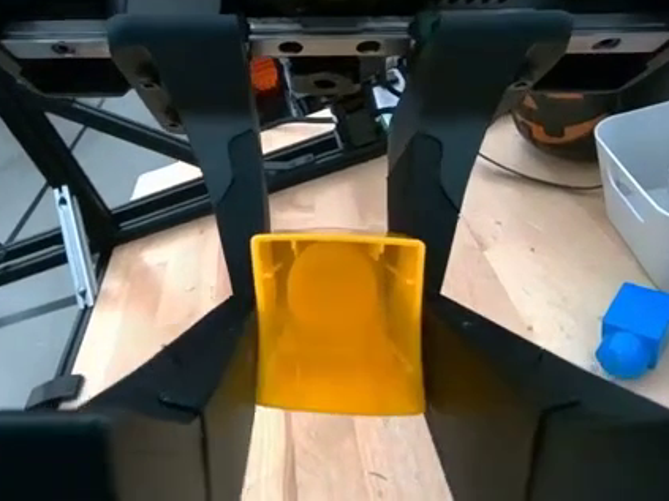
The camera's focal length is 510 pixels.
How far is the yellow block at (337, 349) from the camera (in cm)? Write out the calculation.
True size ≈ 3.3 cm
Edges: (337, 234), (337, 413)
Size in the image = 413 - 234 = 179 px
Depth = focal length * true size / size in the image = 510 * 3.3 / 179 = 9.4 cm
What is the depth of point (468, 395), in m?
0.076
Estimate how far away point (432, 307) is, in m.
0.091
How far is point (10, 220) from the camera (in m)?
2.905
